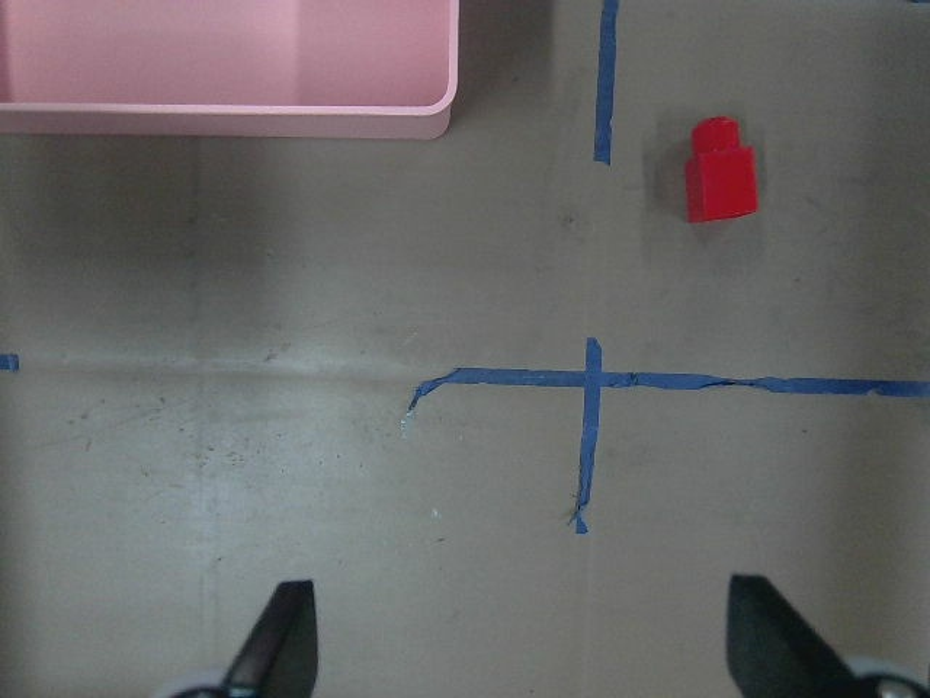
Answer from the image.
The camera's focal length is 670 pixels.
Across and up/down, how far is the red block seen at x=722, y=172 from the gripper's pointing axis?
right: 13.3 cm, up: 13.8 cm
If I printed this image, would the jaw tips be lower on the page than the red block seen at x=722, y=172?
yes
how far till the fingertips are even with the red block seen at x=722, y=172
23.8 cm
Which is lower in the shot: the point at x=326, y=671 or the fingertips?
the point at x=326, y=671
